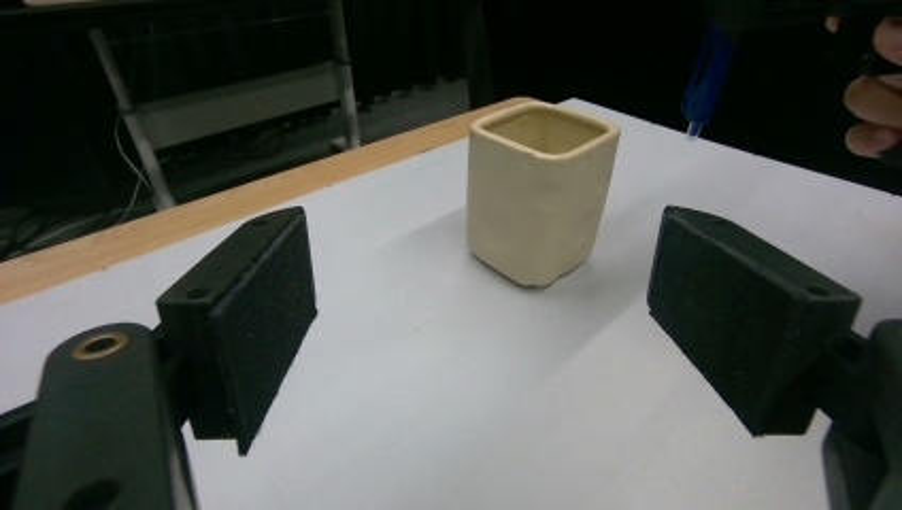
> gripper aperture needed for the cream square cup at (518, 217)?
roughly 9.8 centimeters
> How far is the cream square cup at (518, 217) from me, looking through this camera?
Roughly 30.6 centimeters from the viewpoint.
